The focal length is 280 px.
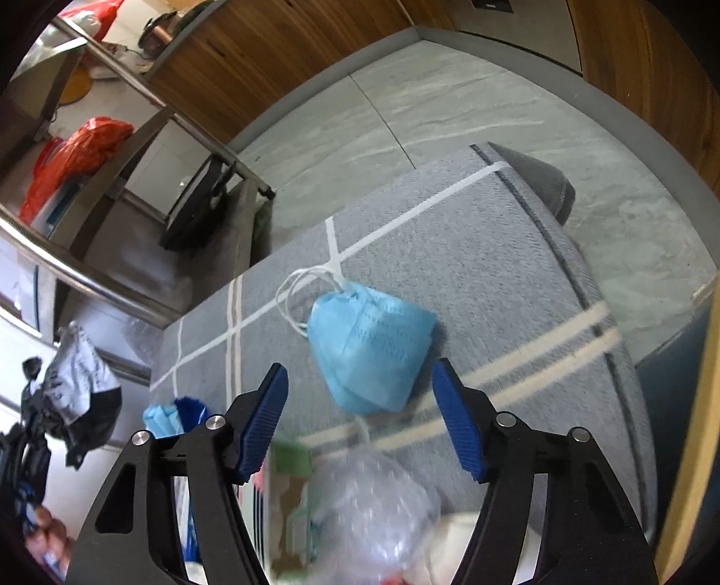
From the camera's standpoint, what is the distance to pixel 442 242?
164 mm

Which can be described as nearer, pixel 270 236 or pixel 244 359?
pixel 244 359

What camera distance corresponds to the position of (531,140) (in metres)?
0.416

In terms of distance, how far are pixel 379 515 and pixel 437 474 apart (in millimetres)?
42

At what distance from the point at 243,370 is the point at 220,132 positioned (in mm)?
1537

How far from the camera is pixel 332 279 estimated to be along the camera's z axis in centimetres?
20.2

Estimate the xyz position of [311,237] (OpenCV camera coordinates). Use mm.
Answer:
(-43, -52, 237)

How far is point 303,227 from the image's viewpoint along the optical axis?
659 mm

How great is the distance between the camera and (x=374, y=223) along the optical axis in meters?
0.202

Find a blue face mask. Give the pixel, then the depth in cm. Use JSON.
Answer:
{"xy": [374, 345], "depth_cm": 12.3}

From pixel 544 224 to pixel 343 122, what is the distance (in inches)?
35.58

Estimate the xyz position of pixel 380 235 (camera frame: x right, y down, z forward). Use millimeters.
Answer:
(14, -44, 194)

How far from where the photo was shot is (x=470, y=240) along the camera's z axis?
0.504 ft

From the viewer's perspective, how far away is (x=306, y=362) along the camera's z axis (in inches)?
7.30

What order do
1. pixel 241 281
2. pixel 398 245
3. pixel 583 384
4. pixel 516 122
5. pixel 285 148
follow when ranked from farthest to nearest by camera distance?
pixel 285 148
pixel 516 122
pixel 241 281
pixel 398 245
pixel 583 384

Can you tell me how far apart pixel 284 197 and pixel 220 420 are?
2.644ft

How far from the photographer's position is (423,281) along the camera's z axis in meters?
0.161

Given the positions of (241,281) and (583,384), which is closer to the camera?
(583,384)

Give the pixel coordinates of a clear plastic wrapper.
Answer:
[374,517]
